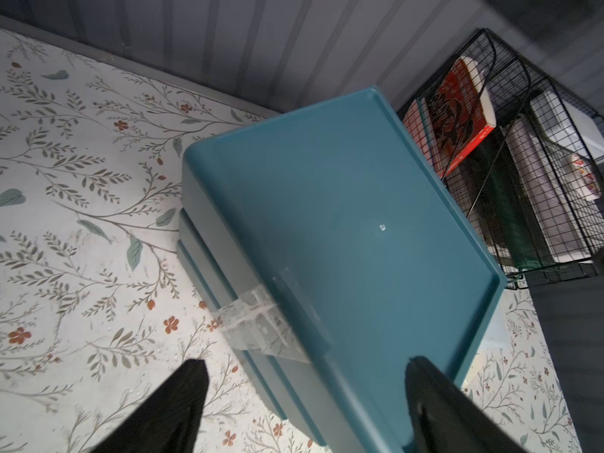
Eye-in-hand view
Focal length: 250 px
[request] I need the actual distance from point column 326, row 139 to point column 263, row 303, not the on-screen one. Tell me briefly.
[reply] Estimated: 0.12m.
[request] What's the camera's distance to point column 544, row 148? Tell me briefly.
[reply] 0.43m from the camera.
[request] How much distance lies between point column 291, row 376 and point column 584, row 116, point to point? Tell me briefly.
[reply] Just about 0.72m.
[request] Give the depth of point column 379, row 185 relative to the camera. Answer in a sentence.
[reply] It's about 0.20m away.
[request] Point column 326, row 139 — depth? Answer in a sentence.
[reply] That's 0.19m.
